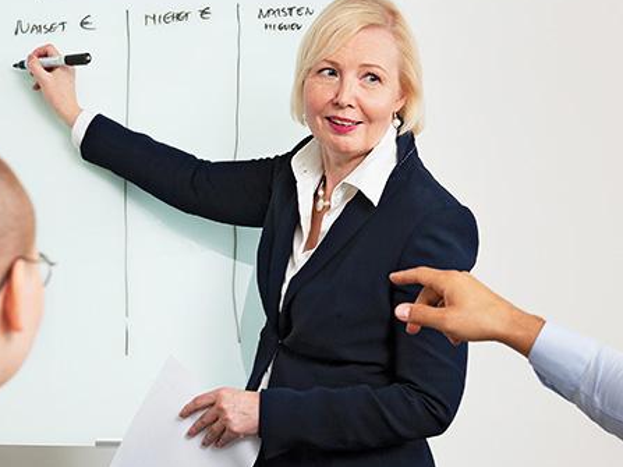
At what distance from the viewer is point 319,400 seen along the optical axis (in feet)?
6.44

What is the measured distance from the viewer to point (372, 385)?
79.6 inches

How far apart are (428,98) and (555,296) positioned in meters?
0.59

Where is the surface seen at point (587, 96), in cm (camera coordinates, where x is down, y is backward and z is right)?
(-34, -328, 69)

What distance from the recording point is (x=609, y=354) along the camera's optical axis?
1.71 meters

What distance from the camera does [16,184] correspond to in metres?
1.09

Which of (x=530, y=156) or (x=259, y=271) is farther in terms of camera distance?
(x=530, y=156)

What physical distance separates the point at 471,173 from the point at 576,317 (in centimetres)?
46

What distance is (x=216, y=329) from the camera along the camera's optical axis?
2527 mm

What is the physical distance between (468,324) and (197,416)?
536 millimetres

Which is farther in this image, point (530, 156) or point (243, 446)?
point (530, 156)

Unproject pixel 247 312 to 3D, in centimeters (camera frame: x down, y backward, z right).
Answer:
(15, -251, -12)

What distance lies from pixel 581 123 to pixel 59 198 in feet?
4.57

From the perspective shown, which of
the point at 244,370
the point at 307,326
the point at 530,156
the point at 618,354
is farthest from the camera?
the point at 530,156

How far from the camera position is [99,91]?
8.36ft

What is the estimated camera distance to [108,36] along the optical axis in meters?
2.55

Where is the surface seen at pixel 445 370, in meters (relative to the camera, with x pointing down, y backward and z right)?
(0.21, -1.97, 0.20)

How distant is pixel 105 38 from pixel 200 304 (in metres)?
0.54

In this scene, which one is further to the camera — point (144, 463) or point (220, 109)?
point (220, 109)

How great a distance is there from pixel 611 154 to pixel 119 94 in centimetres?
135

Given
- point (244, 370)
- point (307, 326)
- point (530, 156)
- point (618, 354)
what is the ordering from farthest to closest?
1. point (530, 156)
2. point (244, 370)
3. point (307, 326)
4. point (618, 354)

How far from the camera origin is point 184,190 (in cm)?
242

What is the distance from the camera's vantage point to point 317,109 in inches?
84.1
